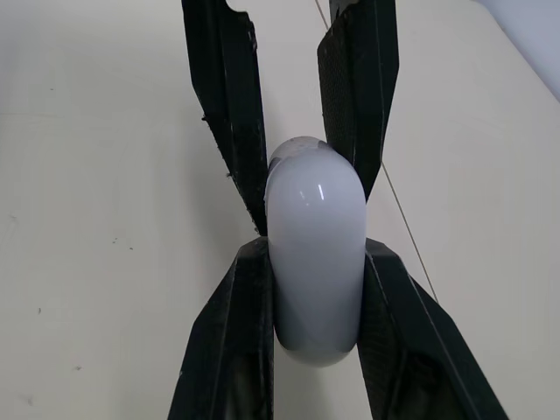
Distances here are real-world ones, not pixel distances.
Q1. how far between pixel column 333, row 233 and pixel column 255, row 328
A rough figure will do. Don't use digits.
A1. twenty-three millimetres

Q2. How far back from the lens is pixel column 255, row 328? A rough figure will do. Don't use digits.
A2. sixty millimetres

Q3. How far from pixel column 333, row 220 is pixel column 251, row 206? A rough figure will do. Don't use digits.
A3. twenty-six millimetres

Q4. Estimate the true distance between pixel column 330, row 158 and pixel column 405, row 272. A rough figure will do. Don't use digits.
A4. twenty-eight millimetres

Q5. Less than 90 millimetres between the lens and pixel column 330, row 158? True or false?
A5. true

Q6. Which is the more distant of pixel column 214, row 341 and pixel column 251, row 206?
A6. pixel column 251, row 206

